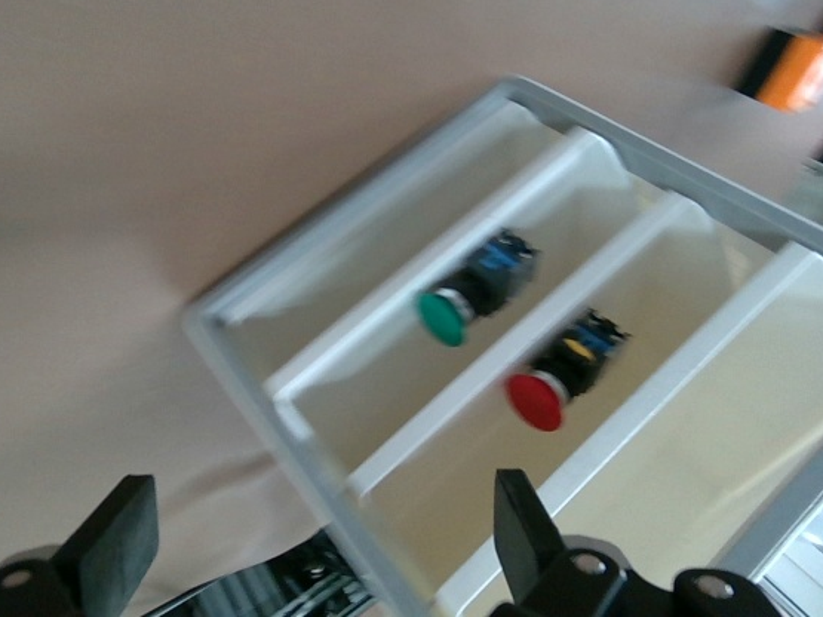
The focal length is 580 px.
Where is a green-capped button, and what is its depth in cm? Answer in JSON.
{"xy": [441, 316], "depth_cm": 34.0}
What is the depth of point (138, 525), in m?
0.139
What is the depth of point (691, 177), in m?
0.327
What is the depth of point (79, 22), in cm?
23.3
